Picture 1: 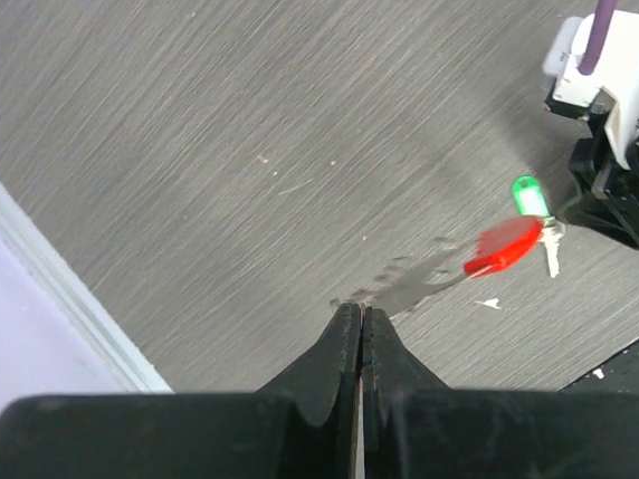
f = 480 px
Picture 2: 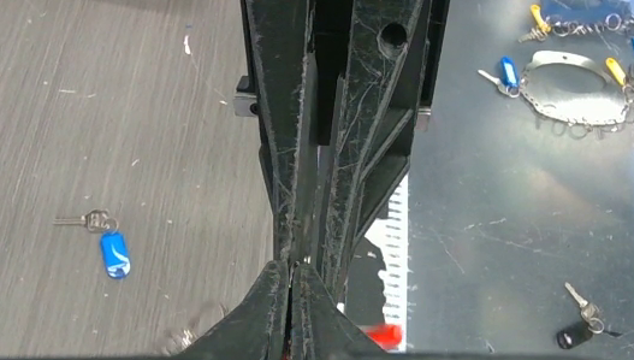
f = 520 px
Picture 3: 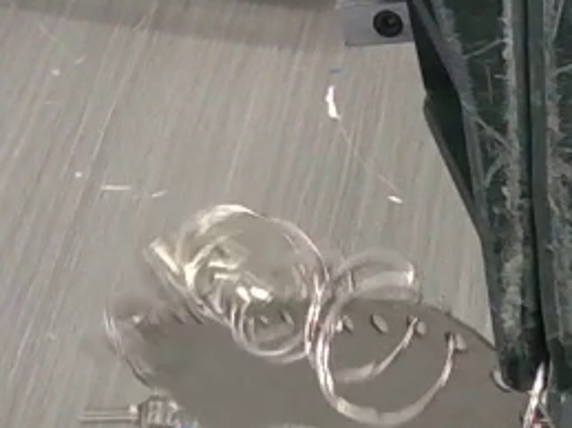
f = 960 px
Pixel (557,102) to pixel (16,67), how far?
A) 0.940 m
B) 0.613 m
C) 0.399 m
B)
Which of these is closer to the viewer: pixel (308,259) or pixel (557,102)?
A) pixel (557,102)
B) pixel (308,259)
A)
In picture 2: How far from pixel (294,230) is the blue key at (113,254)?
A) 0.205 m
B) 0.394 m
B)
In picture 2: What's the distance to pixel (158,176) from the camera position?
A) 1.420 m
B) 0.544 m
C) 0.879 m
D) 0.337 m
B)
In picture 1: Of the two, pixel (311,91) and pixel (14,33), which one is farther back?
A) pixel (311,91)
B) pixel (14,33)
B)
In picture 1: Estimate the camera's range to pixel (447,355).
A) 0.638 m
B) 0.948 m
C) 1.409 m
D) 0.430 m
D)
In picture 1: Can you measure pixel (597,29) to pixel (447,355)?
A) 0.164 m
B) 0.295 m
B)
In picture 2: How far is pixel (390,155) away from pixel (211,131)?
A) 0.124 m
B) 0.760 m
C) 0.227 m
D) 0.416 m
D)
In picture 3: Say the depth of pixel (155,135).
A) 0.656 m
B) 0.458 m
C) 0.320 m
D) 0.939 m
A)
